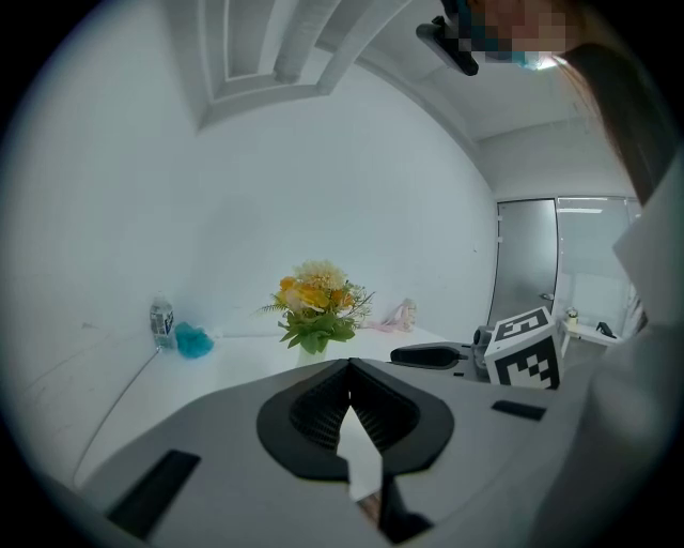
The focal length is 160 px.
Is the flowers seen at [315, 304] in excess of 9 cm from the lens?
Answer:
Yes
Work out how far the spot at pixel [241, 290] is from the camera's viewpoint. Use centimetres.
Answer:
52 cm
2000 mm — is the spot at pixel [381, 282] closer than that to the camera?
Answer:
Yes
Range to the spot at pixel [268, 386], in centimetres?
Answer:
6 cm
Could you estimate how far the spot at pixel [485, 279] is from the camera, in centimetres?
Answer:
151 cm
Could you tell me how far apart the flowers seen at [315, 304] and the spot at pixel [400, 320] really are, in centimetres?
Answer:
67 cm
